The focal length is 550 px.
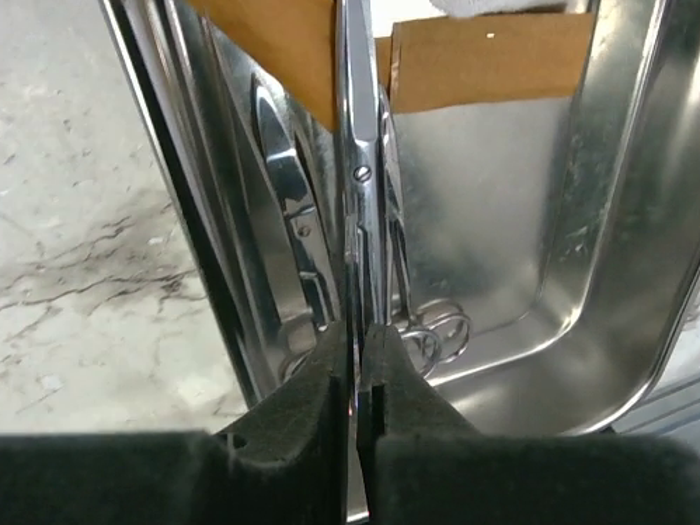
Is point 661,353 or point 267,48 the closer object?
point 267,48

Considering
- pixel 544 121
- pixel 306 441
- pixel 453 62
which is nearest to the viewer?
pixel 306 441

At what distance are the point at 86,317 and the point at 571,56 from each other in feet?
0.538

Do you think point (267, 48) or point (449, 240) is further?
point (449, 240)

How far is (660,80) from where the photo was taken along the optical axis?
0.175 meters

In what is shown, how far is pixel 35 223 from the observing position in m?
0.150

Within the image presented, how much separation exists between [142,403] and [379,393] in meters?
0.137

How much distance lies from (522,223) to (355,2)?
105 millimetres

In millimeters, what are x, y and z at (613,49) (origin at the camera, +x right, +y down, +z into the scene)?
(83, -67, 168)

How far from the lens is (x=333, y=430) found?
81mm

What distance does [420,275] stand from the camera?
0.202m

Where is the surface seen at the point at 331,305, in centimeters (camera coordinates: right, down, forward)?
(-0.6, 1.5, 19.7)

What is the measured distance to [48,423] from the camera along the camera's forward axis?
7.64 inches

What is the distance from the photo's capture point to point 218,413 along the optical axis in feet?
0.716

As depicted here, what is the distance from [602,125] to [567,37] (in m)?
0.046

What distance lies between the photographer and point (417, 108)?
0.155 meters

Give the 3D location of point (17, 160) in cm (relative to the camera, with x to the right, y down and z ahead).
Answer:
(-8.0, -2.5, 13.8)

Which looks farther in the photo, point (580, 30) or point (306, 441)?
point (580, 30)

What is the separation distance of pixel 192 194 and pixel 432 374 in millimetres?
161

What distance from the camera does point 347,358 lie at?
0.114 m

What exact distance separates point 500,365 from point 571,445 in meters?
0.230

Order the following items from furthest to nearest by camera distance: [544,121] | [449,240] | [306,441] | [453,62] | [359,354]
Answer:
[449,240] → [544,121] → [453,62] → [359,354] → [306,441]

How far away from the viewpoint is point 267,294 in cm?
18.9
